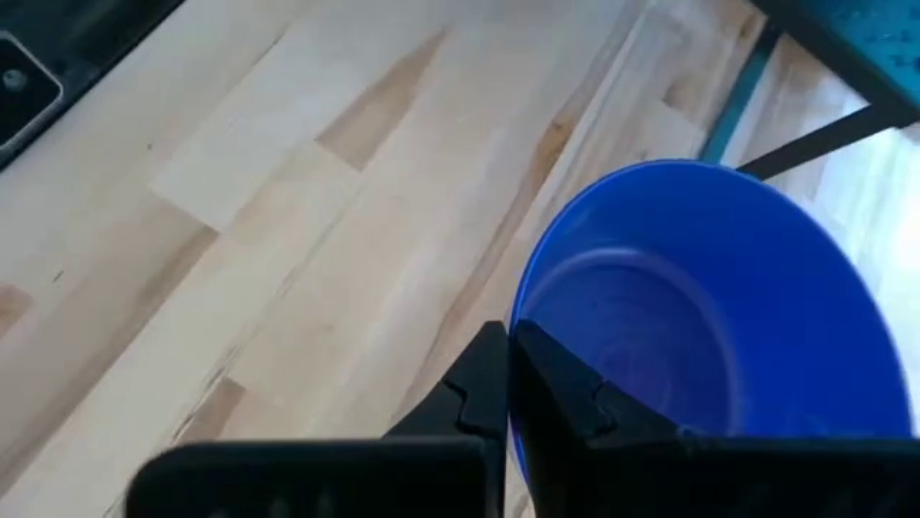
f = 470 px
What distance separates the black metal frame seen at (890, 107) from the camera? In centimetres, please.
19.6
